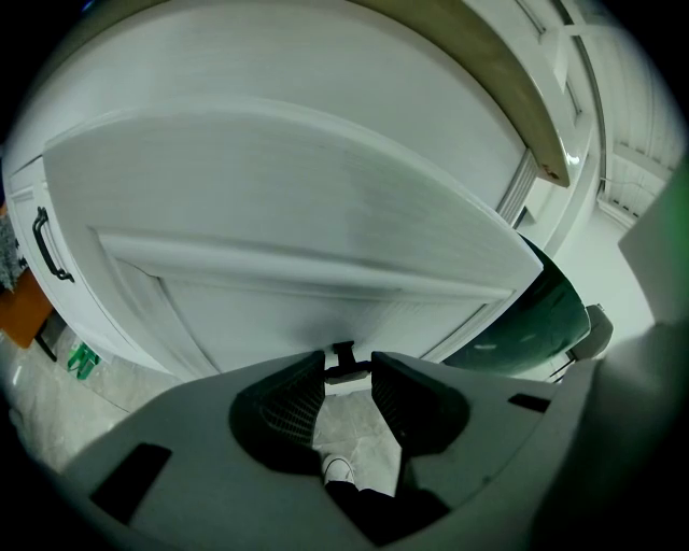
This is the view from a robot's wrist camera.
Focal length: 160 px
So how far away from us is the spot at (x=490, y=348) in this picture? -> 57.0 centimetres
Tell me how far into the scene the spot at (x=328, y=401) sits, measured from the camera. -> 50.9 centimetres
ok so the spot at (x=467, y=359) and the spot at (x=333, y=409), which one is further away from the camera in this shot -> the spot at (x=467, y=359)
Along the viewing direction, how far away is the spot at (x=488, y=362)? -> 56.5 centimetres
